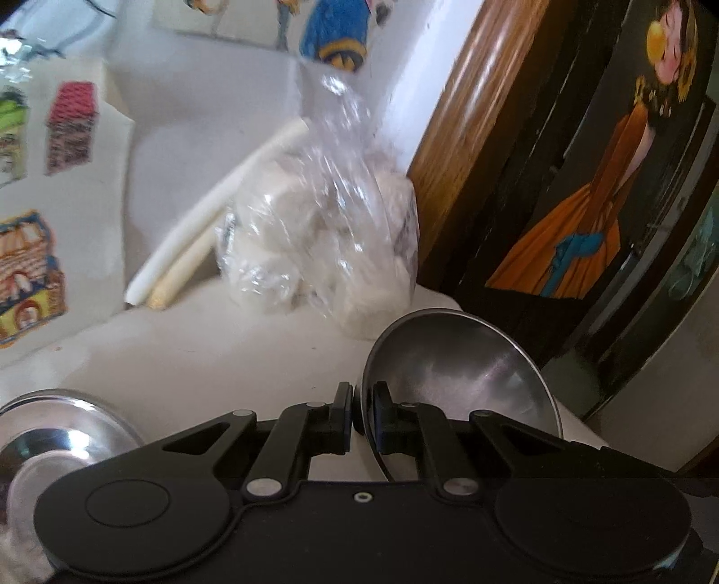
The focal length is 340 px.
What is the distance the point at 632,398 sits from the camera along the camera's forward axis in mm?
1120

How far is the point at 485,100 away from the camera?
0.335m

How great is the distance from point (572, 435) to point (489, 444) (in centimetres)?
37.9

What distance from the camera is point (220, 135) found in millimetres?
248

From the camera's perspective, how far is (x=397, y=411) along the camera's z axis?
11.1 cm

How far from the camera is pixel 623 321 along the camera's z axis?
177.2 cm

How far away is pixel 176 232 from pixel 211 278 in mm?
70

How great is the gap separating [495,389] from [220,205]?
27.5cm

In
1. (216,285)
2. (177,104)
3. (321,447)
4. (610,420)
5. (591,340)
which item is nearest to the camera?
(321,447)

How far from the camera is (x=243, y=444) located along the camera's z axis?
0.082 meters

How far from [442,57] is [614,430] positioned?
156.2 centimetres

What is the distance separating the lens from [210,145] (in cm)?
24.6

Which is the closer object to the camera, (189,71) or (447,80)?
(189,71)

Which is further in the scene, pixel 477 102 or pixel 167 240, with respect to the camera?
pixel 477 102

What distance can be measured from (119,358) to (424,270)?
420mm

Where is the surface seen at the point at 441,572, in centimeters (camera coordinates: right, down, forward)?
(1.2, 4.0, 3.8)

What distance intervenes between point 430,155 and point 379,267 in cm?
21.8

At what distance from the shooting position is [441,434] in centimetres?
8.3

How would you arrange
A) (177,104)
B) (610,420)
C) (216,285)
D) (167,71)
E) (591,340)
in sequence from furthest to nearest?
(591,340) > (610,420) > (216,285) > (177,104) > (167,71)

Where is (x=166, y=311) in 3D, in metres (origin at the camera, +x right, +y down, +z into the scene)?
(-0.185, 0.002, 0.278)

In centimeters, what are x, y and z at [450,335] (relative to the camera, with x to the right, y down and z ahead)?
(5.3, 1.6, 19.9)

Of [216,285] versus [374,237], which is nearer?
[374,237]

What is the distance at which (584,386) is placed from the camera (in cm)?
165.1
